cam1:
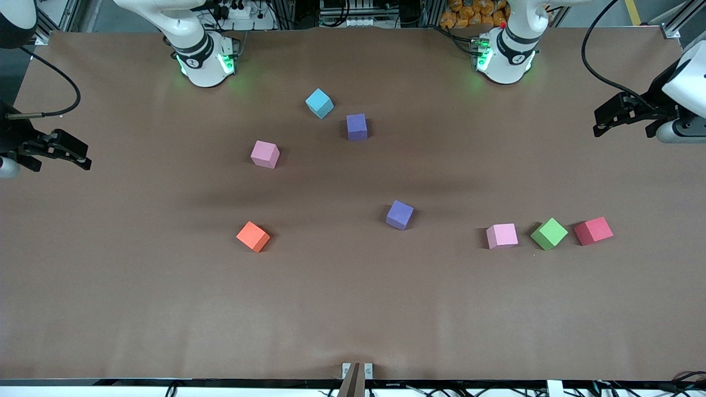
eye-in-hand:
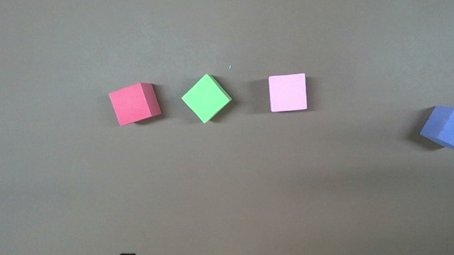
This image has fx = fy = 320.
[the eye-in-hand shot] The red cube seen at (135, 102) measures three inches across.
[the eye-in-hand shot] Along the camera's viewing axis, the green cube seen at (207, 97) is twenty-two inches out.
